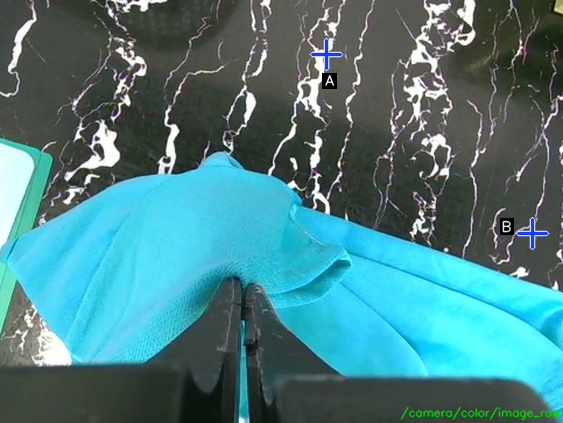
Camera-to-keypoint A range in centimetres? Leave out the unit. 42.6
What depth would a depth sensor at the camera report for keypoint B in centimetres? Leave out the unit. 45.9
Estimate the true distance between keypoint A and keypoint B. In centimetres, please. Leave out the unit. 26.5
